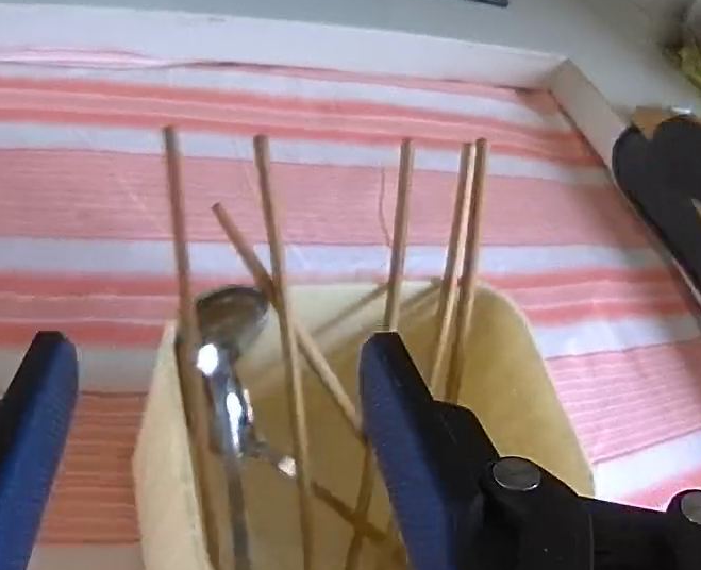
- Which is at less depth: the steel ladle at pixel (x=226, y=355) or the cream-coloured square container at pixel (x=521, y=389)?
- The steel ladle.
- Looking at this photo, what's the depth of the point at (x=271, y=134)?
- About 50.9 cm.
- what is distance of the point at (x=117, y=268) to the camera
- About 37.8 cm.
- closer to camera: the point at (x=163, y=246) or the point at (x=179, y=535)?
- The point at (x=179, y=535).
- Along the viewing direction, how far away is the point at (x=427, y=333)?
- About 29.6 cm.
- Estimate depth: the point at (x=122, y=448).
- About 31.5 cm.
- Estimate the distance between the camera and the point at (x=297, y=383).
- About 27.0 cm.
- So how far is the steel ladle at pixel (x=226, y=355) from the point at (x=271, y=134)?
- About 30.5 cm.
